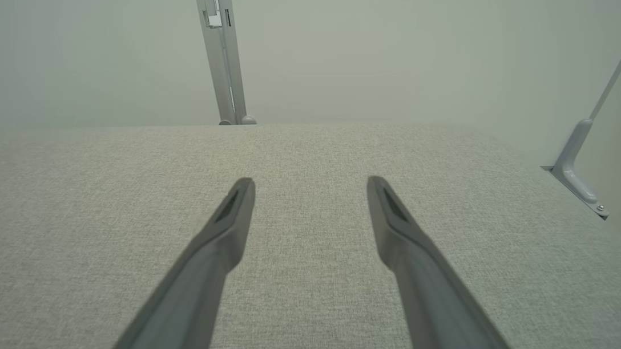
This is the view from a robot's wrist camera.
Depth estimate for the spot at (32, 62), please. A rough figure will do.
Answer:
About 23 in.
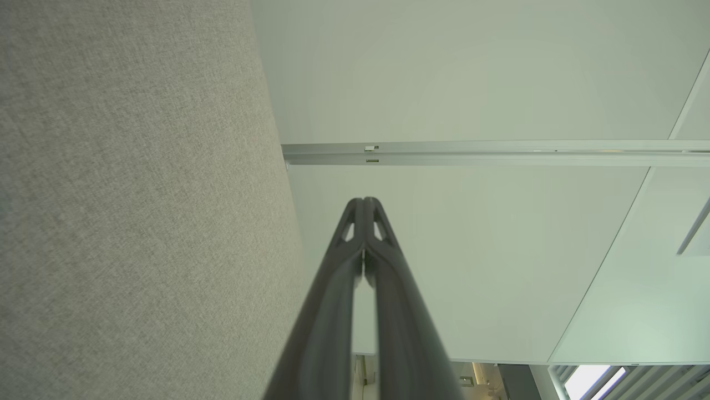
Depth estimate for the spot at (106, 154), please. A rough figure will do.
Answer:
About 6 in.
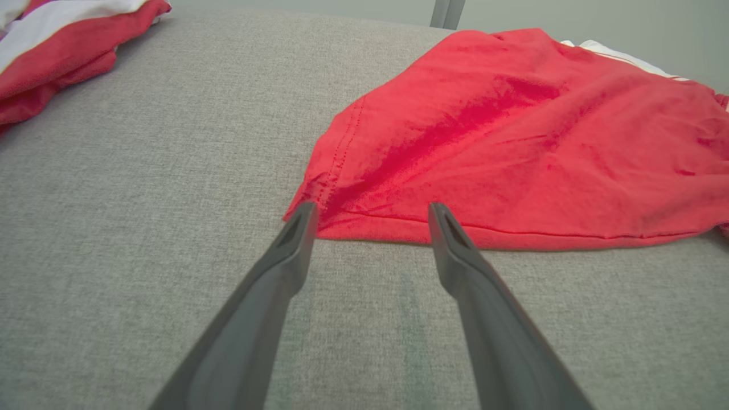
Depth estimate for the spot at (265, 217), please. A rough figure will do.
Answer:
About 6 in.
